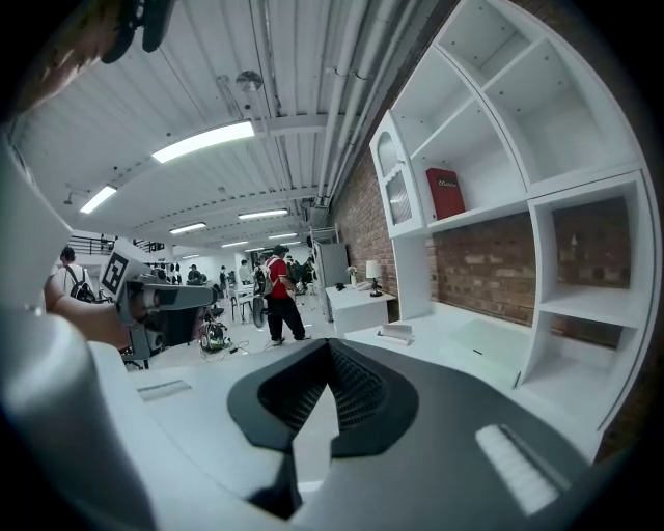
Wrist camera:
(1) Under 7.7 ft from the camera, the surface at (336, 195)?
Solution: nope
(2) For my depth test, please say which of the surface at (240, 302) and the surface at (369, 286) is the farther object.
Solution: the surface at (240, 302)
(3) From the camera's point of view, which is nearer: the surface at (412, 230) or the surface at (205, 190)?
Solution: the surface at (412, 230)
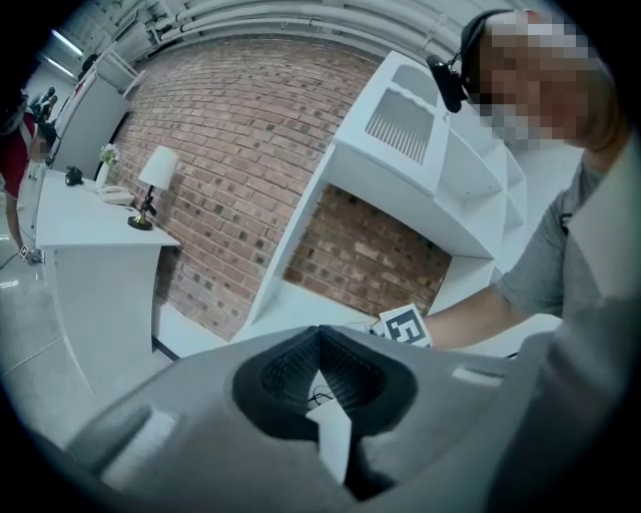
(4) Under 1 ft from the camera, the surface at (438, 190)?
Solution: nope
(5) From the camera's point of view, which is nearer: the surface at (340, 195) or the surface at (327, 152)?
Solution: the surface at (327, 152)
